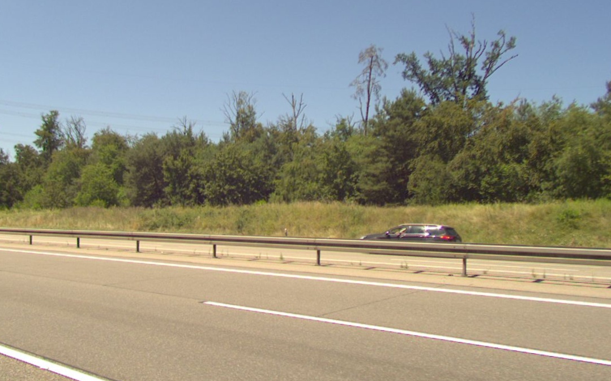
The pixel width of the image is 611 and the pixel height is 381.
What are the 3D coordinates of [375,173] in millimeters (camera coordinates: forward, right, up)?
(56501, 6532, 1566)

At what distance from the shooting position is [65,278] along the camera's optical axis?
11497mm

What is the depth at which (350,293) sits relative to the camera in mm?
10164

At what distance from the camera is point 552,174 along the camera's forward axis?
4914 cm

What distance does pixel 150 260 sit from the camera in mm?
16385

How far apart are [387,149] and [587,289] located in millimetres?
46184

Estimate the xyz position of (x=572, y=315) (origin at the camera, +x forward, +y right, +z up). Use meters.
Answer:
(8.32, 3.56, -1.66)

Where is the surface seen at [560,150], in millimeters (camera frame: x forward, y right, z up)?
(48011, 19543, 3007)

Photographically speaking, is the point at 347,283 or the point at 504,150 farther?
the point at 504,150

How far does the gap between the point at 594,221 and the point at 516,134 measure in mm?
20269

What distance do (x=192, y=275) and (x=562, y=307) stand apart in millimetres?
7291

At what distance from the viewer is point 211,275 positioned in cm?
1268

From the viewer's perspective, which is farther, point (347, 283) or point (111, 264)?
point (111, 264)

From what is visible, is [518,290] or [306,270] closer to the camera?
[518,290]

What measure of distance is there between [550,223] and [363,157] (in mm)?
27679

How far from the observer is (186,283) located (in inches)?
433

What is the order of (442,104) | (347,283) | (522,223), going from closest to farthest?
(347,283) < (522,223) < (442,104)

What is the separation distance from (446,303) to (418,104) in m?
48.8

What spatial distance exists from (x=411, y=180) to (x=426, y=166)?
1031 cm

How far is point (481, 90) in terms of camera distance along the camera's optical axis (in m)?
70.6

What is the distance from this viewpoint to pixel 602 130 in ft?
161

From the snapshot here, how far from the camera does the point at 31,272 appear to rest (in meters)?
12.6

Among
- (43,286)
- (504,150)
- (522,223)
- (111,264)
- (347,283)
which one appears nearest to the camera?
(43,286)
